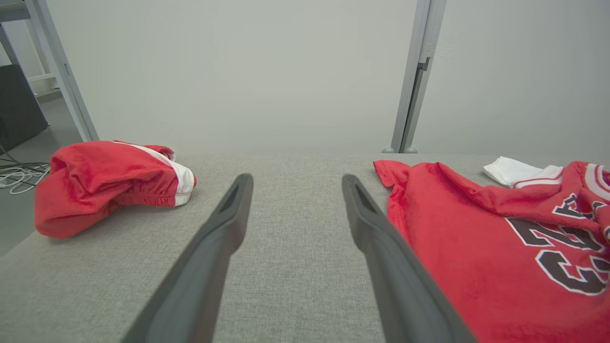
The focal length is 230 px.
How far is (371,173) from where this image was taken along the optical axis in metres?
0.354

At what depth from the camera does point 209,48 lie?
1.979ft

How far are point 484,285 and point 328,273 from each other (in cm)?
12.9

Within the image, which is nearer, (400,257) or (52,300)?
(400,257)

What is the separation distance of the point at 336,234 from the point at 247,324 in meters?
0.115

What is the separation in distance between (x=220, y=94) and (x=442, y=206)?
0.617 meters

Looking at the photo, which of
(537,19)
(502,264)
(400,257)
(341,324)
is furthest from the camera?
(537,19)

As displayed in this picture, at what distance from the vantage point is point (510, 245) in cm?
22.0

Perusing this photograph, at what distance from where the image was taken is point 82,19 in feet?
1.888

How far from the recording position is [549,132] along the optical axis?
2.160 ft

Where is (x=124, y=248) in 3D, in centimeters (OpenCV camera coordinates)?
(-18.7, 8.5, 23.7)

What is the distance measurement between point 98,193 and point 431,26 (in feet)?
2.365

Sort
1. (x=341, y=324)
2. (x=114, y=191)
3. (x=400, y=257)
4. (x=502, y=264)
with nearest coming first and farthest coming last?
(x=400, y=257) → (x=341, y=324) → (x=502, y=264) → (x=114, y=191)

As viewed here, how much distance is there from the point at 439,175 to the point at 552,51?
1.958 feet

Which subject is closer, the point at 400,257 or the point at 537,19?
the point at 400,257

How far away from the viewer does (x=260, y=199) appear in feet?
0.989

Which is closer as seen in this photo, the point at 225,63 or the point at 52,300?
the point at 52,300

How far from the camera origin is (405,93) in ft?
2.082

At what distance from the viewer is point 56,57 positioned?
0.638 m

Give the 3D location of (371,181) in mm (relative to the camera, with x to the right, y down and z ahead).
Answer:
(96, 21, 331)

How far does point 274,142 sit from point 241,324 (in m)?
0.592

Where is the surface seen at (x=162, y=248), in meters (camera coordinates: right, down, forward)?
(-0.145, 0.084, 0.236)

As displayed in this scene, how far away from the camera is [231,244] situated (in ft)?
0.252
